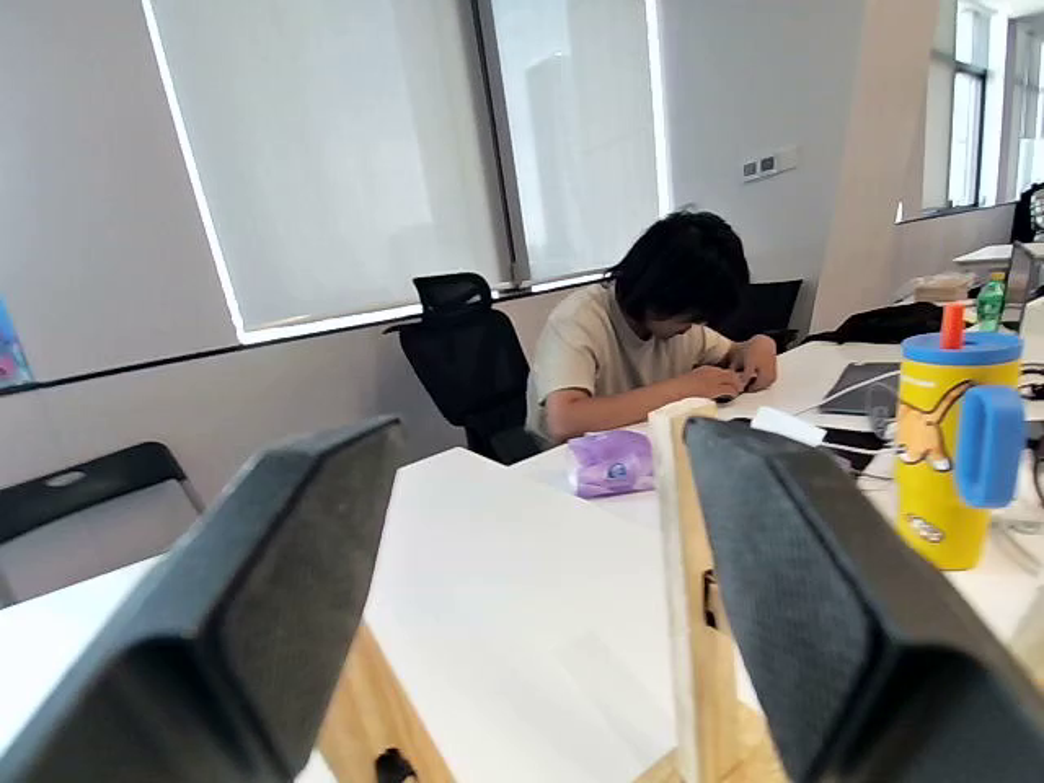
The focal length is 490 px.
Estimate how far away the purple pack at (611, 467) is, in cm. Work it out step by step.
Real span ≈ 8.9 cm
Opposite edges: (606, 432), (615, 495)
Apparent span = √((615 - 606)² + (495 - 432)²) = 64 px
Distance from the camera = focal length · real span / apparent span = 490 · 8.9 / 64 = 68.1 cm
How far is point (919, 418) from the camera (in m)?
0.41
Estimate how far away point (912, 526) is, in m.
0.42
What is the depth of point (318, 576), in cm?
6.9
